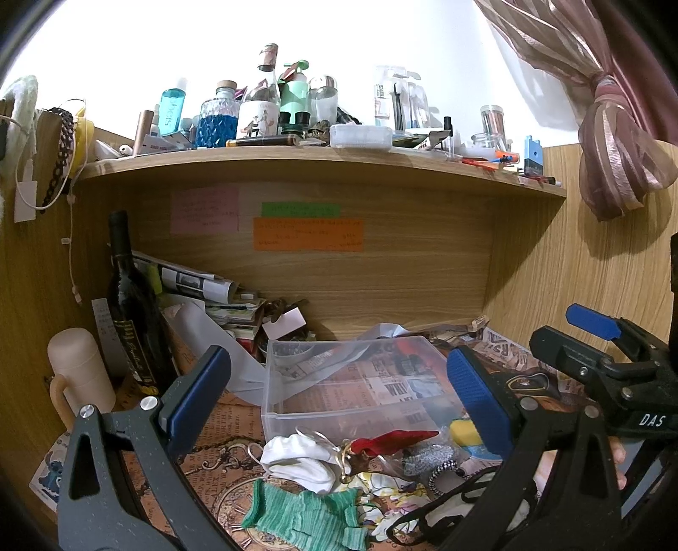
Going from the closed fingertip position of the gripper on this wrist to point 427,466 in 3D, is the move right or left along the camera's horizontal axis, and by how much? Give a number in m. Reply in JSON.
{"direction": "right", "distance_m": 0.088}

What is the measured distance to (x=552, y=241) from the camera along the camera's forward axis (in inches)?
13.82

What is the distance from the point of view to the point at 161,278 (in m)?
0.325

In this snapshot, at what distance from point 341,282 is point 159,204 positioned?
403 millimetres

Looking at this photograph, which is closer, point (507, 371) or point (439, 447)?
point (439, 447)

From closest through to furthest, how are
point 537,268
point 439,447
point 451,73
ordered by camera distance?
point 439,447 → point 537,268 → point 451,73

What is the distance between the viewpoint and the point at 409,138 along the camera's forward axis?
277 millimetres

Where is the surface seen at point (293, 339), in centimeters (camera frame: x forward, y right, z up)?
(45.6, -8.1, -12.0)

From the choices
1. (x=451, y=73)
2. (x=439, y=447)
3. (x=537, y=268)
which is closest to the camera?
(x=439, y=447)

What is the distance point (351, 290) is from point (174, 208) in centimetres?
39.2

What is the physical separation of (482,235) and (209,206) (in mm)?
580

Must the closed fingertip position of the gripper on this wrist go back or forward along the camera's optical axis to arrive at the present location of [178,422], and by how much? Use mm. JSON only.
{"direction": "back", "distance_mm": 71}

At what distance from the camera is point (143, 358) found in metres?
0.246

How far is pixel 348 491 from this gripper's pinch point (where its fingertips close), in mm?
175

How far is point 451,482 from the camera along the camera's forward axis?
19.3 centimetres

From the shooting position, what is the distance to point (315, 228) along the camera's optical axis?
0.479m

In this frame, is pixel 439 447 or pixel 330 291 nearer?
pixel 439 447

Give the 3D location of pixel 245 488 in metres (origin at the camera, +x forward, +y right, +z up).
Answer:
(0.188, -0.097, -0.224)

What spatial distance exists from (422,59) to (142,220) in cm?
70.3

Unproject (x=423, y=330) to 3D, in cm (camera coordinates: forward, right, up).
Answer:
(56.2, 19.2, -12.9)

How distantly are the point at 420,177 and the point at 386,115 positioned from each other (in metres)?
0.162

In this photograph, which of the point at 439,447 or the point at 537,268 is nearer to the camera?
the point at 439,447

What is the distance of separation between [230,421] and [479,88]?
833mm

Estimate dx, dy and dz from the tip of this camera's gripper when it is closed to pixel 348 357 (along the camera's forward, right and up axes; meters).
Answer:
(0.272, 0.016, -0.099)

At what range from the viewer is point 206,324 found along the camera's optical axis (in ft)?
1.135

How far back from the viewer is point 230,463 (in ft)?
0.717

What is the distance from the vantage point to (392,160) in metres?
0.258
